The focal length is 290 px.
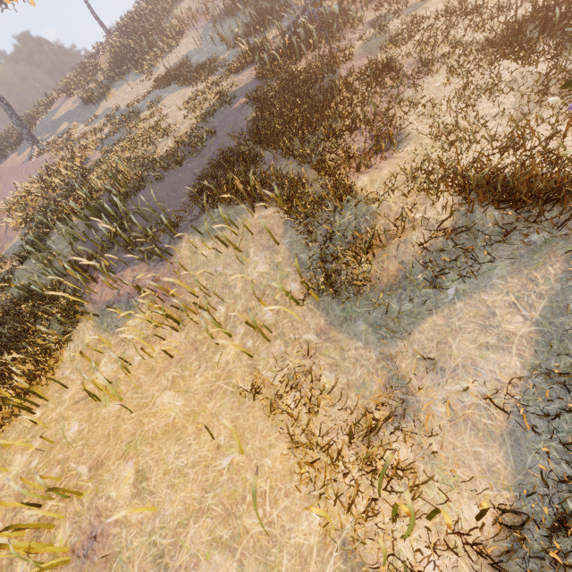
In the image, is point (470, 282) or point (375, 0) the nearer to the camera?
point (470, 282)

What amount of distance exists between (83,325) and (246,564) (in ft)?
25.6

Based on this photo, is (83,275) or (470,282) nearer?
(470,282)

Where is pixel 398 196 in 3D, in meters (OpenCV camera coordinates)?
(2.53, -2.03, 6.45)

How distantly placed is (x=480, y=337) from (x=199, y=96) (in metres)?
18.3

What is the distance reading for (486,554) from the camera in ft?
11.3

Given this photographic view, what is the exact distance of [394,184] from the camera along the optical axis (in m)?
6.76

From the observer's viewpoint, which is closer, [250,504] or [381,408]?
[250,504]

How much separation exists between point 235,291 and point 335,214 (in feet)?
10.8

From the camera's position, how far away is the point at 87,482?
5.17 m

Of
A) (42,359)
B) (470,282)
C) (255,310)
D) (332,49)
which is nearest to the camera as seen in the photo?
(470,282)

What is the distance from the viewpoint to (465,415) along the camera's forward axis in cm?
443

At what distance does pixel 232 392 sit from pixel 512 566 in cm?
483

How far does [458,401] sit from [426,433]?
2.37 ft

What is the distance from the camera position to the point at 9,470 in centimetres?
606

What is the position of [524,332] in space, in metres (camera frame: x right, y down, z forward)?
(3.76, 0.74, 4.52)

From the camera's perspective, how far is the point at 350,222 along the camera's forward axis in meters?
6.82

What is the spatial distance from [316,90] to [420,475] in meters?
12.4

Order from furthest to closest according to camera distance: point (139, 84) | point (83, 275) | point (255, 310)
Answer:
point (139, 84) → point (83, 275) → point (255, 310)

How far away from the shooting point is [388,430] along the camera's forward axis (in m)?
4.82

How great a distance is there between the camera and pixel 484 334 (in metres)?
4.72

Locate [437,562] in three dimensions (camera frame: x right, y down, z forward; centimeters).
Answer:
(178, 325, 336)

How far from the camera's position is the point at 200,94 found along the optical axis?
650 inches
